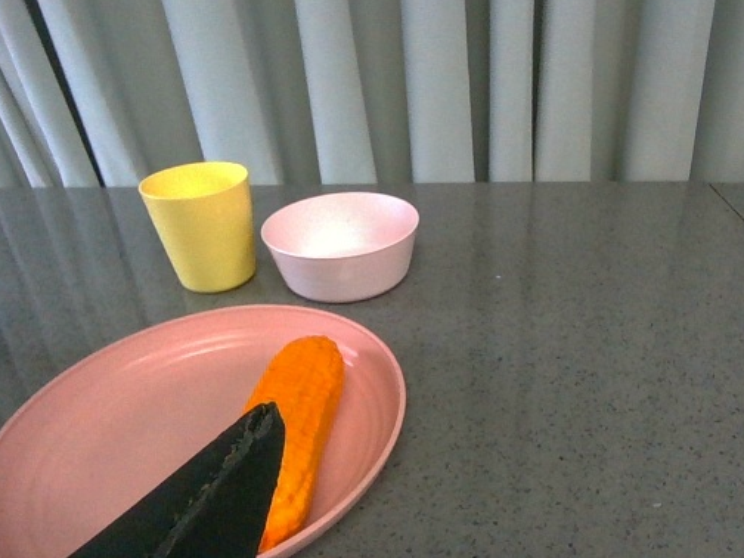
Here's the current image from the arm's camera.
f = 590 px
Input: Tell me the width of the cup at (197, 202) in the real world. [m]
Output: 0.065 metres.
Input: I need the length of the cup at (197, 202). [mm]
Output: 102 millimetres.
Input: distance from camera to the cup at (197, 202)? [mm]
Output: 404 millimetres.
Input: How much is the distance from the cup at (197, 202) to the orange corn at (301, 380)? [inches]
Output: 6.9 inches.
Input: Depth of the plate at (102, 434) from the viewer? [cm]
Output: 31.5 centimetres.
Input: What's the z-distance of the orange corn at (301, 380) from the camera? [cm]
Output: 30.4 centimetres.
